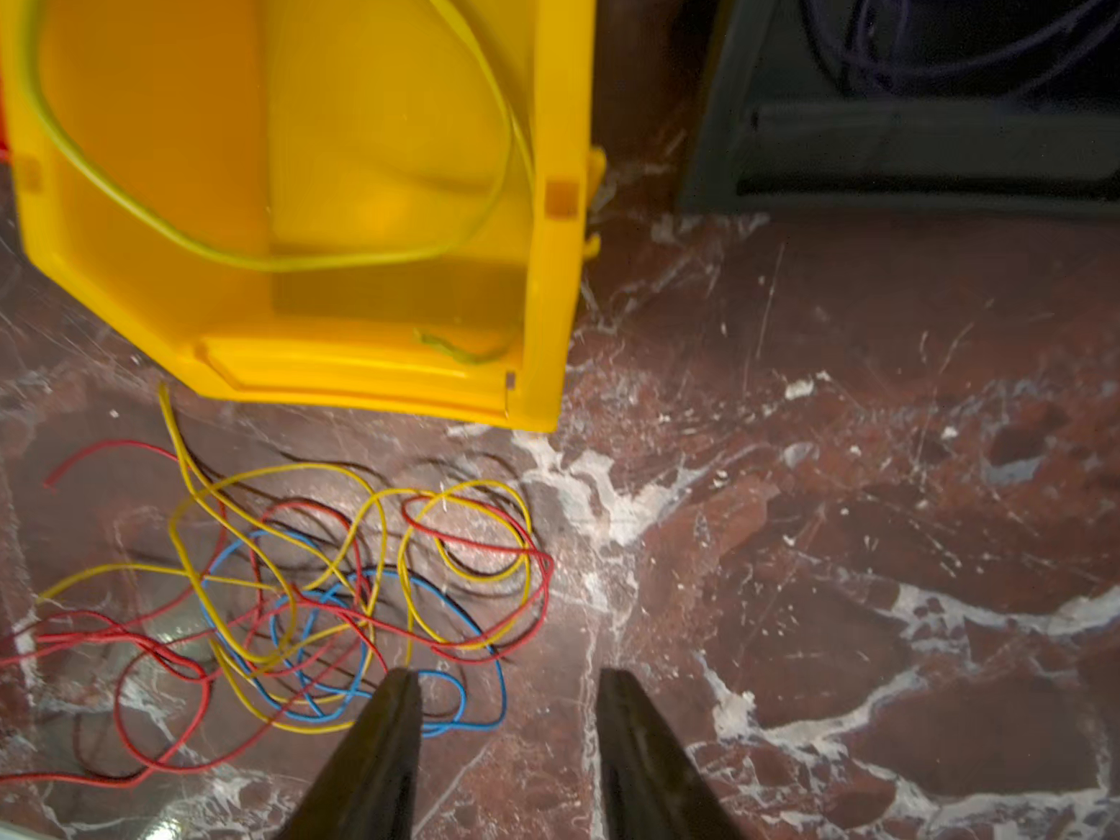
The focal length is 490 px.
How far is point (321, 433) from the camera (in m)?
0.195
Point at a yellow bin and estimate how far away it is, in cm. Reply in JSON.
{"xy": [308, 169], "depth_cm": 17.0}
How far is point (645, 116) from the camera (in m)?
0.156
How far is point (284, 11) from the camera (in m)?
0.159
